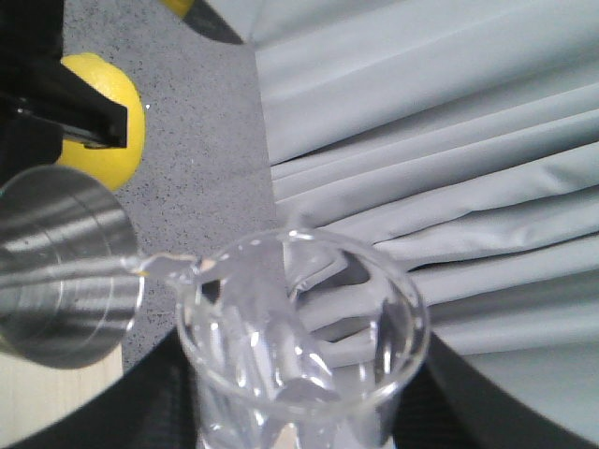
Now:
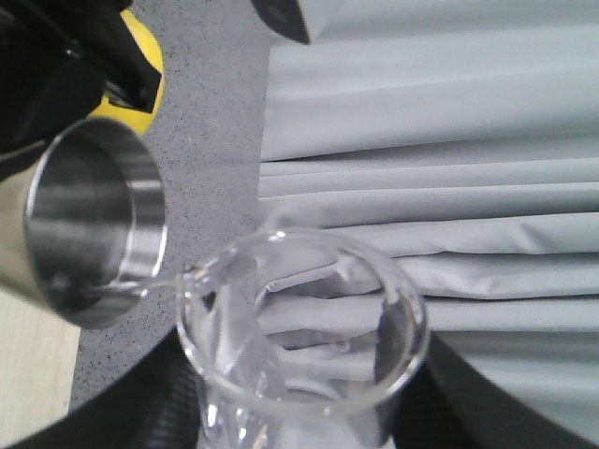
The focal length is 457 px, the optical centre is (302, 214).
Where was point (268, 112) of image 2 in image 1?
[266, 116]
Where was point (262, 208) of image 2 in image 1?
[281, 210]
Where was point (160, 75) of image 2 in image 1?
[126, 109]
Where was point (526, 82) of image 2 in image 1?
[517, 21]
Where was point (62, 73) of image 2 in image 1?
[10, 133]
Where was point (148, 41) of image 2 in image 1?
[115, 79]
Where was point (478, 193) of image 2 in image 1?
[492, 145]
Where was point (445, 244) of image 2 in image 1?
[469, 205]
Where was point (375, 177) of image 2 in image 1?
[385, 154]
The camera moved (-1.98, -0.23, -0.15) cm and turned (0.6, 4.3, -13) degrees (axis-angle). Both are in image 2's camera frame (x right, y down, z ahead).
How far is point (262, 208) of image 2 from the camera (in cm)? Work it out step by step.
Same point in image 1: (281, 210)
Lens distortion: small
With the camera's turn undone = (281, 210) rotated by (-0.6, -4.3, 13) degrees = (248, 206)
Shift in x = 248 - 262 = -14 px
Pixels from centre = 248 - 302 = -54 px
Depth = (focal length * move right - pixels from centre * move ahead) / shift = (457 * (-1.98) - (-54) * (-0.15)) / (-14) = (-904.86 - 8.1) / (-14) = -912.96 / (-14) = 65.2 cm
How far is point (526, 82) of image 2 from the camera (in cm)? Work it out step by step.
Same point in image 1: (517, 21)
Lens distortion: small
With the camera's turn undone = (517, 21) rotated by (-0.6, -4.3, 13) degrees = (511, 81)
Shift in x = 511 - 526 = -15 px
Pixels from centre = 511 - 302 = 209 px
Depth = (focal length * move right - pixels from centre * move ahead) / shift = (457 * (-1.98) - 209 * (-0.15)) / (-15) = (-904.86 - (-31.35)) / (-15) = -873.51 / (-15) = 58.2 cm
